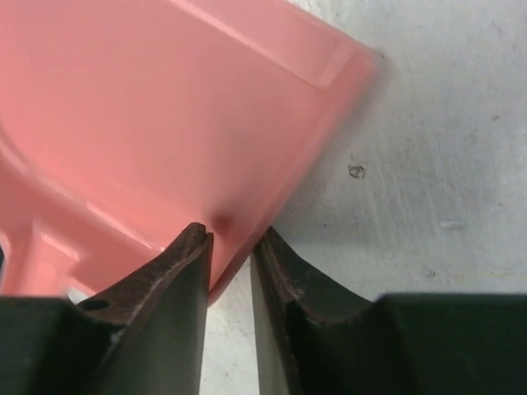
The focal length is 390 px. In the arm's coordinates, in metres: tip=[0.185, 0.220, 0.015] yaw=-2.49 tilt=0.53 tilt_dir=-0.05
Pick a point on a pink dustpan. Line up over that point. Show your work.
Pink dustpan: at (127, 96)
Spot straight below the gripper: (231, 229)
Gap right in the picture ≈ -0.041 m
Gap up in the picture ≈ 0.047 m
Picture right, in the arm's axes = (cos(yaw), sin(yaw)) = (cos(-2.49), sin(-2.49)) = (-0.795, -0.606)
Picture up, in the arm's axes = (-sin(yaw), cos(yaw)) = (0.606, -0.795)
Move = gap right × picture right + gap up × picture up = -0.041 × (-0.795, -0.606) + 0.047 × (0.606, -0.795) = (0.061, -0.013) m
Target = tip + move = (0.185, 0.220) + (0.061, -0.013) = (0.246, 0.207) m
Distance to move = √(0.061² + (-0.013)²) = 0.062 m
Lined up already (within 0.02 m)? 0.062 ≥ 0.02, so no
